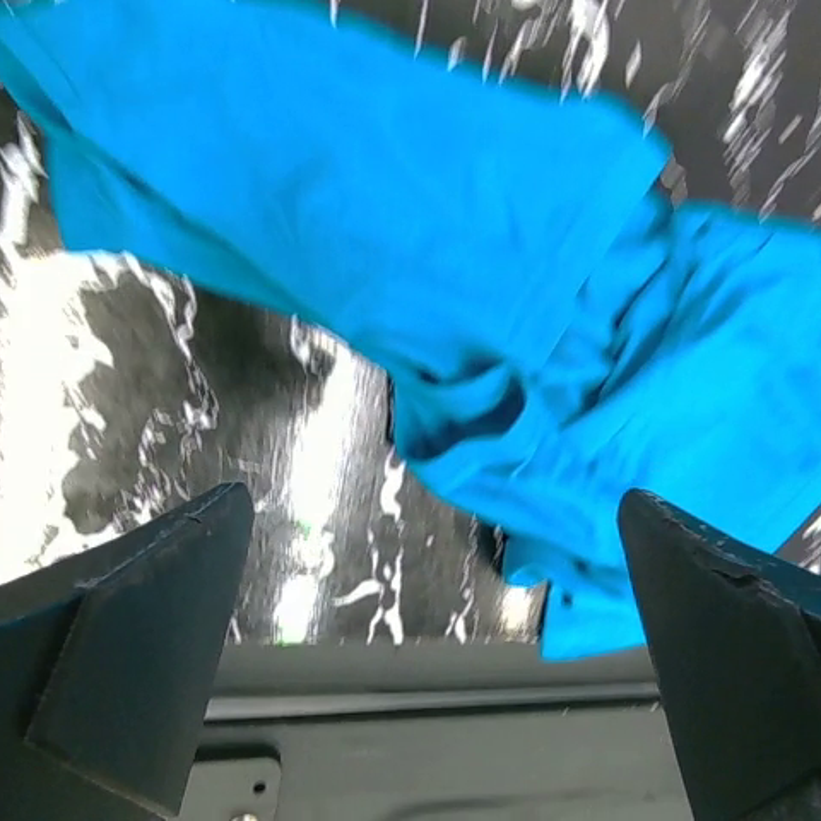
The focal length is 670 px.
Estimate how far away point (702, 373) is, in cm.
31.6
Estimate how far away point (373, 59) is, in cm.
25.2
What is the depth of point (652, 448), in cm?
33.7
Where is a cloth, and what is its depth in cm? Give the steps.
Location: (587, 341)
Edge pixels: (3, 82), (819, 502)
Apparent size = sqrt((819 - 3)^2 + (502 - 82)^2) = 918 px
True size: about 44.9 cm
Depth = focal length * true size / apparent size = 670 * 44.9 / 918 = 32.8 cm
